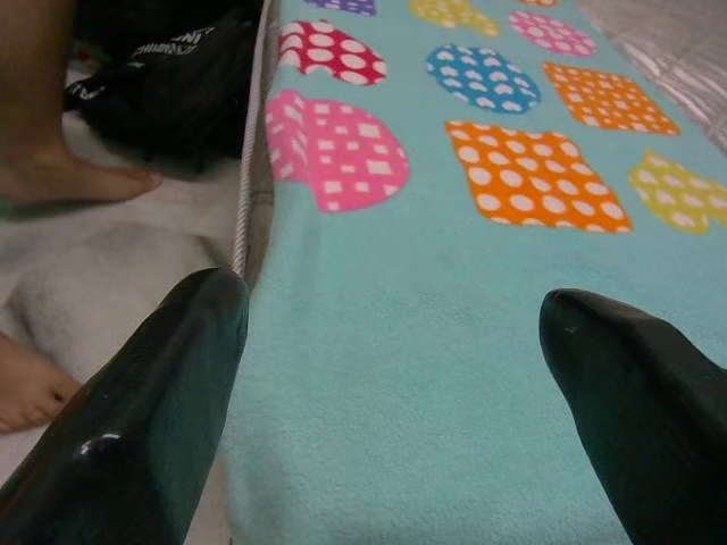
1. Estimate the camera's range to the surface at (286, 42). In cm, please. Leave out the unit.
45.7
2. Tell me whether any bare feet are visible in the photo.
Yes, on the left side.
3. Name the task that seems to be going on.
Possibly handling or spreading out a fabric.
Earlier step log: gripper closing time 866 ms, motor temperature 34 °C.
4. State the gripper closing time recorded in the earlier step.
The gripper closing time was 866 ms.
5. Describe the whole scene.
A light blue fabric with colourful patterned shapes, including hearts, ovals and squares, is spread out between two dark gripper fingers. On the left are bare feet on a pale cloth surface and a black bag with white lettering. A pale, shiny fabric shows at the upper right.
